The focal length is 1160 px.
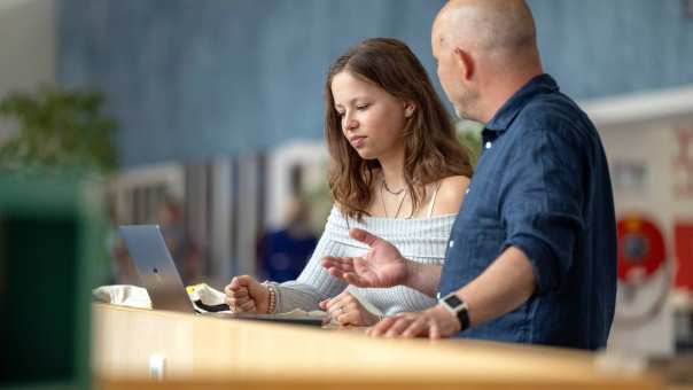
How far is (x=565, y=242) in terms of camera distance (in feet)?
6.78

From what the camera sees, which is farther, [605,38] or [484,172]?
[605,38]

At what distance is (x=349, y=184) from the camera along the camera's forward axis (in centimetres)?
300

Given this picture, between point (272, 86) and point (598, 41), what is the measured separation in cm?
479

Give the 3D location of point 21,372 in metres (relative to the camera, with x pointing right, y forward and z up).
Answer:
(-0.21, 0.75, -0.11)

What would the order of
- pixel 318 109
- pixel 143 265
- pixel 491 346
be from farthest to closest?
pixel 318 109 > pixel 143 265 > pixel 491 346

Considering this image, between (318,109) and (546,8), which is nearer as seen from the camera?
(546,8)

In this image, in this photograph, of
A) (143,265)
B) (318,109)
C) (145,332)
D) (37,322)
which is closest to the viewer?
(37,322)

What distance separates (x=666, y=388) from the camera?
1012 millimetres

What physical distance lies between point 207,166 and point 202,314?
11.3 m

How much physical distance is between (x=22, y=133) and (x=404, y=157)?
1058 cm

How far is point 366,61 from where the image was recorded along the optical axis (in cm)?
292

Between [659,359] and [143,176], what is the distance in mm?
8151

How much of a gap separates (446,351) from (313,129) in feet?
34.4

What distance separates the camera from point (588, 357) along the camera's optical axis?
114 centimetres

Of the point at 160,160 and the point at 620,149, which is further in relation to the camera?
the point at 160,160

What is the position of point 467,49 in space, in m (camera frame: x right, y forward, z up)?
(0.25, 2.37, 0.30)

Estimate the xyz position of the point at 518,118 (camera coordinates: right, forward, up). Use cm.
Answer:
(34, 228, 15)

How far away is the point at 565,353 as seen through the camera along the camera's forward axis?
4.10ft

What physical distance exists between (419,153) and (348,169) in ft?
0.67

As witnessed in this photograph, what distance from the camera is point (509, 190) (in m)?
2.18

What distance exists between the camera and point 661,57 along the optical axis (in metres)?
8.07

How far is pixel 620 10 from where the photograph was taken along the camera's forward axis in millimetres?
8344
